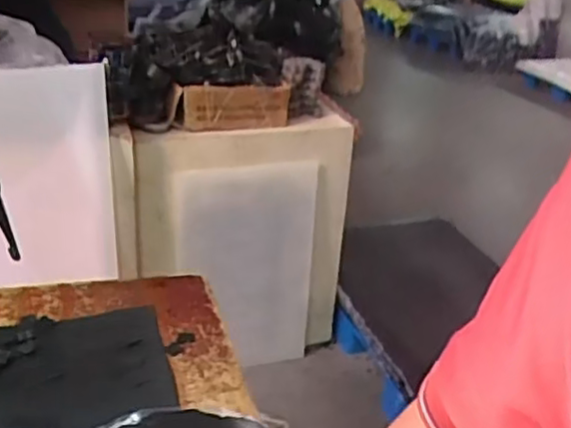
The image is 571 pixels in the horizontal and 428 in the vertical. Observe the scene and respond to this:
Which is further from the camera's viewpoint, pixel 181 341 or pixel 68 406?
pixel 181 341

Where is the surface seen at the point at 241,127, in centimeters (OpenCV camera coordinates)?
(-10.8, -21.0, 165.1)

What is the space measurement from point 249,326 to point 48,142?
778mm

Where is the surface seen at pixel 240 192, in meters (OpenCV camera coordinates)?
(-0.117, -0.056, 1.748)

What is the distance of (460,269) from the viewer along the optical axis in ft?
6.93

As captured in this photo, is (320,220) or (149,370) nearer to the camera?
(149,370)

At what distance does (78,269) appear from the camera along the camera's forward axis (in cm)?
163.5

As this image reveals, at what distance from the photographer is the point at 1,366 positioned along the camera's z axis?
557mm

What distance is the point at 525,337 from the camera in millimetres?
311

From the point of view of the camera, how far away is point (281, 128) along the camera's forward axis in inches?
65.99

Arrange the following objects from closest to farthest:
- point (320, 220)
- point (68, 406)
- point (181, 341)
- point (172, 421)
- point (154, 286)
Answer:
point (172, 421), point (68, 406), point (181, 341), point (154, 286), point (320, 220)

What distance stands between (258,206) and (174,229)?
225 millimetres

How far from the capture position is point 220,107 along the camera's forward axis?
64.10 inches

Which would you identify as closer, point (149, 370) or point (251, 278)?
point (149, 370)

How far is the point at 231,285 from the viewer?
6.054 feet

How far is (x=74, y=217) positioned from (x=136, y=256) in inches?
9.01

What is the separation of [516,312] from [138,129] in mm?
1412

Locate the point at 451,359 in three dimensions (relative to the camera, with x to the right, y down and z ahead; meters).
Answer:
(0.087, 0.077, 0.366)

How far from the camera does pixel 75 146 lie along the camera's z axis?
58.30 inches

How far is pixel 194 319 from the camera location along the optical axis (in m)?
0.65

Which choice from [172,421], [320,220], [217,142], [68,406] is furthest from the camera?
[320,220]

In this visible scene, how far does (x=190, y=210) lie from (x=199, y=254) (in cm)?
13.5

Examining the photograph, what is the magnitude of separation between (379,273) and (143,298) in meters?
1.42
